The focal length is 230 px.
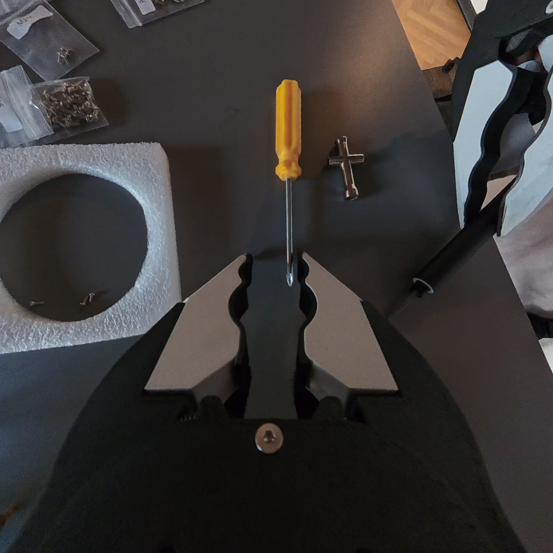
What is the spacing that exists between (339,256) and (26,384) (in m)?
0.207

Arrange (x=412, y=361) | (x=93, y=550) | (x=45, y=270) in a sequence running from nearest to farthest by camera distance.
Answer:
1. (x=93, y=550)
2. (x=412, y=361)
3. (x=45, y=270)

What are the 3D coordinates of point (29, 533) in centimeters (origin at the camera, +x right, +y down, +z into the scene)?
(-4.4, 4.6, 4.1)

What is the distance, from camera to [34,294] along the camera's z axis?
0.140 m

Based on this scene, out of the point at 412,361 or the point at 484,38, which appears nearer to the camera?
the point at 412,361

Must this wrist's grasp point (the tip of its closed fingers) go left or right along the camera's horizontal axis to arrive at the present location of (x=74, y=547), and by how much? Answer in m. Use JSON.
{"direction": "left", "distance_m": 0.032}

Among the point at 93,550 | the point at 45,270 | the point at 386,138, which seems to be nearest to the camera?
the point at 93,550

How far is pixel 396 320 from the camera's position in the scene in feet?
0.542

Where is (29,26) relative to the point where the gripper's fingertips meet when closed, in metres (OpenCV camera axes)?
(-0.165, -0.154, 0.003)

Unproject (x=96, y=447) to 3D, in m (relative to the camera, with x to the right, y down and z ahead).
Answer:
(-0.041, 0.039, 0.052)

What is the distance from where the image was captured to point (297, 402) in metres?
0.150

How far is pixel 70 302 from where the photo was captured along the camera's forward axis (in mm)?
142

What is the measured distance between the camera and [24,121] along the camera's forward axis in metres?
0.141

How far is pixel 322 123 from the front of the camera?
6.98 inches

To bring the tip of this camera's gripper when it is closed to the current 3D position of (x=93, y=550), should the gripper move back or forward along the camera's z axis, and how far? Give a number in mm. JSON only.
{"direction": "back", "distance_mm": 116}

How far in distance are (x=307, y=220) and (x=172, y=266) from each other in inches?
3.77

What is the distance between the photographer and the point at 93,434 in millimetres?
55

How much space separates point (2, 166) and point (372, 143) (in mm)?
241

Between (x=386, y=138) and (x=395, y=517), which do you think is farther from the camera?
(x=386, y=138)

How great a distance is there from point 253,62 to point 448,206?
186 millimetres

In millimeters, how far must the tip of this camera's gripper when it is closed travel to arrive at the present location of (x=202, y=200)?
63

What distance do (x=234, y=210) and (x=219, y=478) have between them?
0.476 feet

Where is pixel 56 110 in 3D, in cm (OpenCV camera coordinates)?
(-14.2, -10.7, 15.0)

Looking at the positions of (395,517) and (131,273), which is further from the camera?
(131,273)

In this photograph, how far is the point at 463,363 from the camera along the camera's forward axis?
167 millimetres

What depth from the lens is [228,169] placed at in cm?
16.4

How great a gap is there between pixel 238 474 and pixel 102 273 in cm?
14.9
